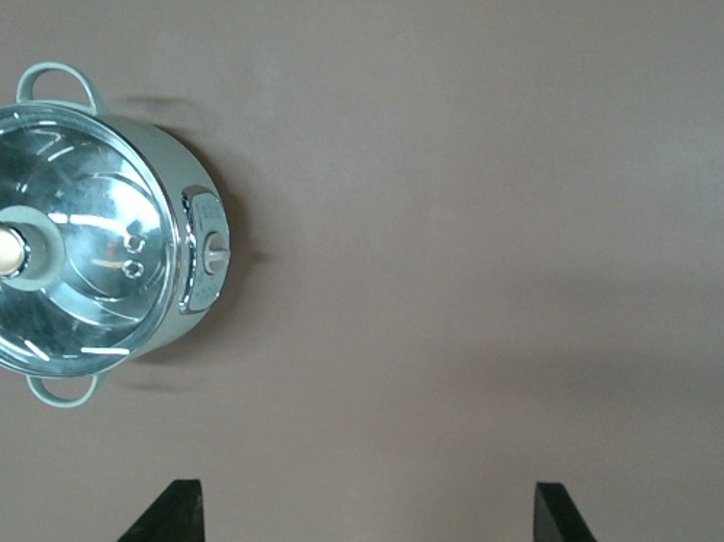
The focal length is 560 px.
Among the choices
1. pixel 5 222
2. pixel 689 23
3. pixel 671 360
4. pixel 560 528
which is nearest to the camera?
pixel 560 528

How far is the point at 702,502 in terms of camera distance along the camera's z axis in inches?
23.49

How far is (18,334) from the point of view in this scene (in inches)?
21.33

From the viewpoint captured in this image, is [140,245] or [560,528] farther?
[140,245]

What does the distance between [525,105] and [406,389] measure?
329 mm

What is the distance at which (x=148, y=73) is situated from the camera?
620mm

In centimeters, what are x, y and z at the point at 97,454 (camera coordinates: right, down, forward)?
(-31.6, 22.1, 68.4)

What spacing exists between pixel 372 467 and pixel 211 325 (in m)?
0.246

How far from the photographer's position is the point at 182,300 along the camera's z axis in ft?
1.727

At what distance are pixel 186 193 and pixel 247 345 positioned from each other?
198mm

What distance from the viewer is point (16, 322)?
0.544 meters

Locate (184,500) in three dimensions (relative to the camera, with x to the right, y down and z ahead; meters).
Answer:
(-0.044, 0.058, 0.141)

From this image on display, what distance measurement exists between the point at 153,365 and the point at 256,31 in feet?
1.264

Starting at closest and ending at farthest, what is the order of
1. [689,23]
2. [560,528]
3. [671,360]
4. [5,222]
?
[560,528] → [5,222] → [689,23] → [671,360]

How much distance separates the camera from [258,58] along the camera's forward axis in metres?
0.603

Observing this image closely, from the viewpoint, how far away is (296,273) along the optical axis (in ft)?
2.052

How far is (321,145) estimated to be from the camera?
605 mm

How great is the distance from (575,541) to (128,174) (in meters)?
0.543

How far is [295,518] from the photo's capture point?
0.661 metres

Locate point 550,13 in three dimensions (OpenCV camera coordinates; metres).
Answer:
(0.189, -0.257, 0.561)

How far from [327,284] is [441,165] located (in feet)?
0.582

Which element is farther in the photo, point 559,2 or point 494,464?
point 494,464

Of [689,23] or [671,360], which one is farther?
[671,360]
